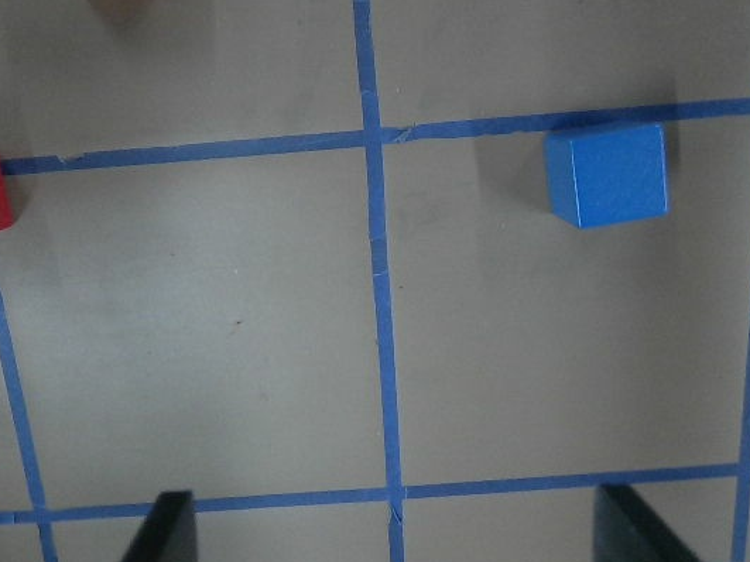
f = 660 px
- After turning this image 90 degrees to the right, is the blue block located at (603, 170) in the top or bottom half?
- bottom
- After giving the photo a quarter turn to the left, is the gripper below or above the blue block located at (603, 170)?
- below
